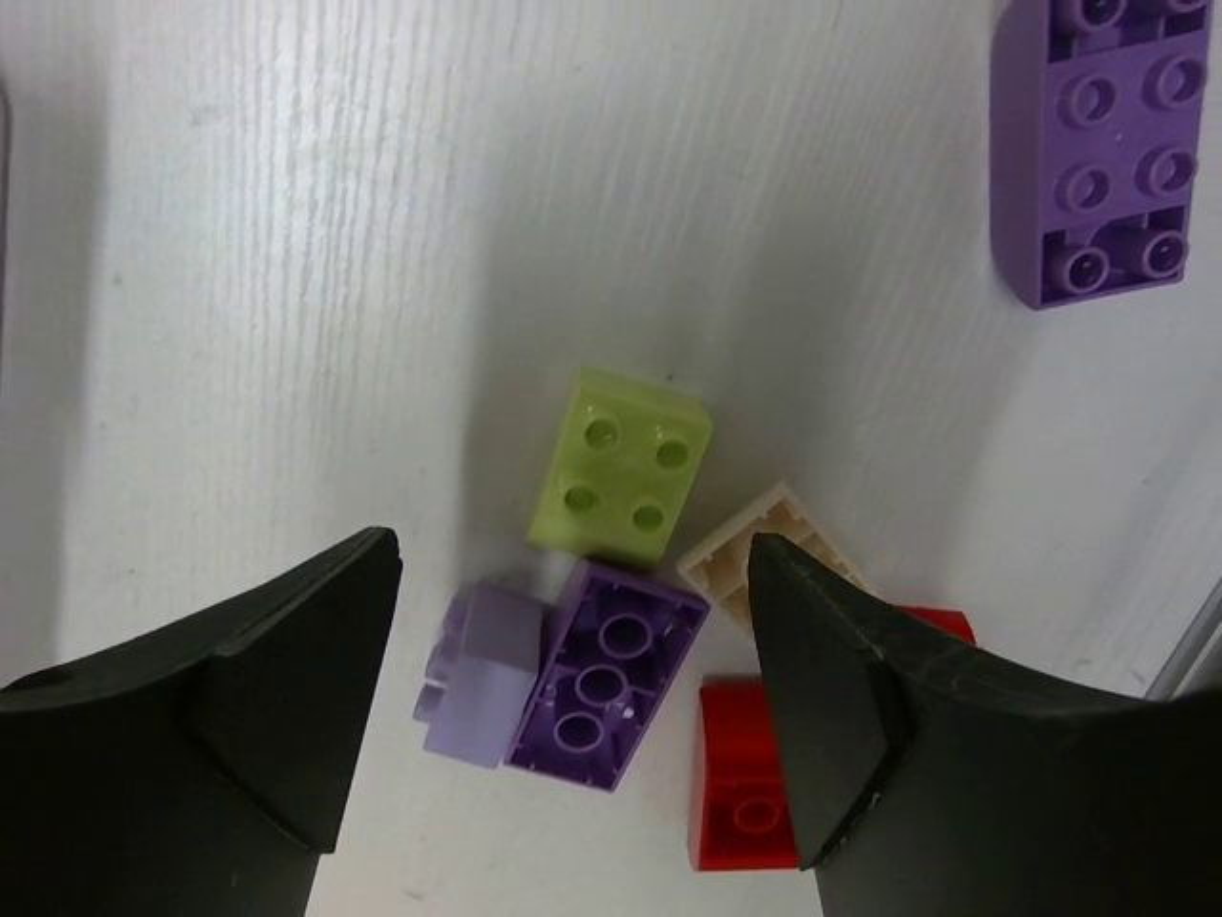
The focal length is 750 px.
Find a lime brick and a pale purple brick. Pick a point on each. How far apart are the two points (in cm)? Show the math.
Lime brick: at (621, 461), depth ~ 16.7 cm
Pale purple brick: at (482, 673), depth ~ 17.5 cm
Gap in the image plane ~ 5.9 cm
Depth gap = 17.5 - 16.7 = 0.8 cm
Straight-line distance = sqrt(gap in the image plane**2 + depth gap**2) = sqrt(5.9**2 + 0.8**2) = 6.0 cm
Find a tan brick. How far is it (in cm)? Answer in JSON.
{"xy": [724, 562], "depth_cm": 17.8}
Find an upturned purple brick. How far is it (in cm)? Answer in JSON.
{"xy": [608, 673], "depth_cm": 19.1}
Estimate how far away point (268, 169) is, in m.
0.16
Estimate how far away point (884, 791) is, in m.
0.08
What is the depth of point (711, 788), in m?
0.20
